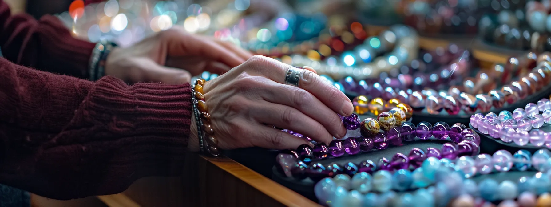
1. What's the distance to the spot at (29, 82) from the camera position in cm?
54.9
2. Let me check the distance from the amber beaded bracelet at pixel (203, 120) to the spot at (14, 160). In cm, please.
15.7
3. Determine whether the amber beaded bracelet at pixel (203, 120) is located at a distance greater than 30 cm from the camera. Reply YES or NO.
YES
